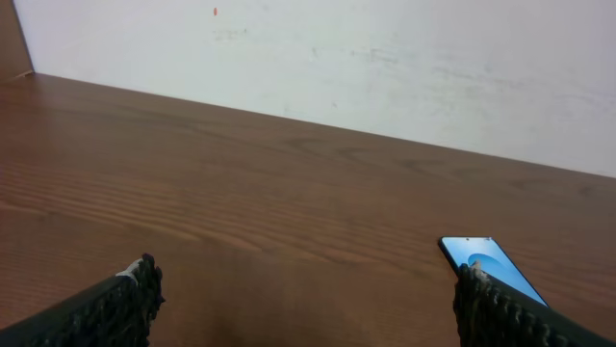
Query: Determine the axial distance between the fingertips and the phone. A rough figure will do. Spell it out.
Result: Twenty-one centimetres.
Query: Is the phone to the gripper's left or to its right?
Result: Right.
